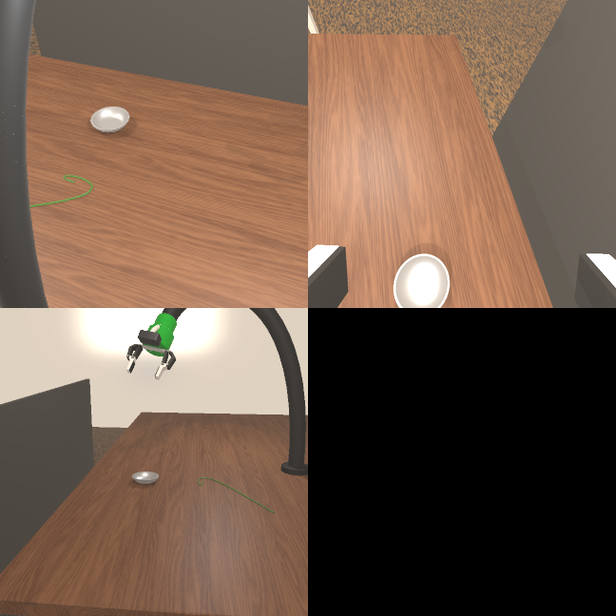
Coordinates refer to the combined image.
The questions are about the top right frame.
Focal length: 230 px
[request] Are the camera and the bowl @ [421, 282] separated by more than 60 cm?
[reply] no
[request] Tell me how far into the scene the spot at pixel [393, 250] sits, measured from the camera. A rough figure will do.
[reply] roughly 35 cm
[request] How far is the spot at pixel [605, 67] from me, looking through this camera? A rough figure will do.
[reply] roughly 56 cm
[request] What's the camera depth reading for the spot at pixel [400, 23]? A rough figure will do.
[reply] roughly 183 cm
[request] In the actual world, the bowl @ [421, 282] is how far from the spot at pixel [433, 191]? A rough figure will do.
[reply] roughly 14 cm
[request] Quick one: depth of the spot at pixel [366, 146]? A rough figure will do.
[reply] roughly 43 cm
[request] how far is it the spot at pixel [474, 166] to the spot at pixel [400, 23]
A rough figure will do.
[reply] roughly 183 cm
